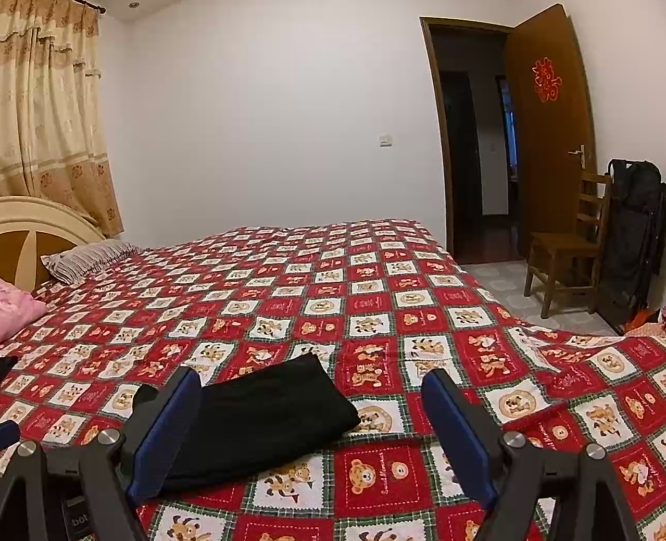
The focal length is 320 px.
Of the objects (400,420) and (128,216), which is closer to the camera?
(400,420)

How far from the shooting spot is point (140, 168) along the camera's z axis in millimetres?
2106

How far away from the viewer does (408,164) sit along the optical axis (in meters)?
2.32

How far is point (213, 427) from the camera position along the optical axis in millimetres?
331

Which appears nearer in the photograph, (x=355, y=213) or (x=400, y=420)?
(x=400, y=420)

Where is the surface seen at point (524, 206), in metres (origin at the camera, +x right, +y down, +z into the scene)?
(1.687, -0.567, 2.411)

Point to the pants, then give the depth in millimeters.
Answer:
[265, 420], 339 millimeters

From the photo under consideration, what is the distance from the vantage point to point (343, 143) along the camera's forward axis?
2252 millimetres

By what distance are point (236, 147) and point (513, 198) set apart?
3678mm

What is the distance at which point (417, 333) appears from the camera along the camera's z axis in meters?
0.54

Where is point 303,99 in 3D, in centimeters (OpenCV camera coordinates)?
(-20.1, -128.1, 214.1)

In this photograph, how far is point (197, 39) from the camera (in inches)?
74.94

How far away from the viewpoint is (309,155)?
2.25 m

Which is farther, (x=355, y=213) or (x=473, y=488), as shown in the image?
(x=355, y=213)

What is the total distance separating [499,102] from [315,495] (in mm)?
4681

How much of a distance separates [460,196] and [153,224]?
349.8 centimetres

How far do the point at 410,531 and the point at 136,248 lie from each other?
1.92 m

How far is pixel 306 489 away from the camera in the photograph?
0.27 metres
